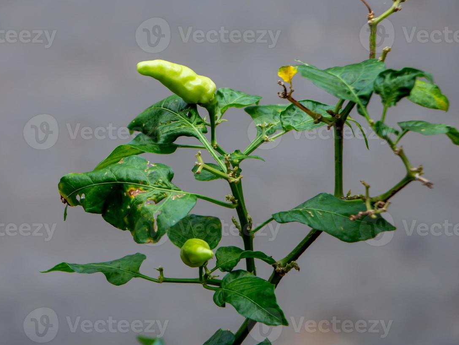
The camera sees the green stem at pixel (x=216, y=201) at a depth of 381 millimeters.
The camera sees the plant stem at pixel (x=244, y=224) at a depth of 397 millimeters.
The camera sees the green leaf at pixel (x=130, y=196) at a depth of 380 millimeters.
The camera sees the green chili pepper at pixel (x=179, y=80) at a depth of 395 millimeters.
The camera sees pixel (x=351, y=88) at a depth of 354 millimeters.
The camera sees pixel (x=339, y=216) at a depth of 364 millimeters.
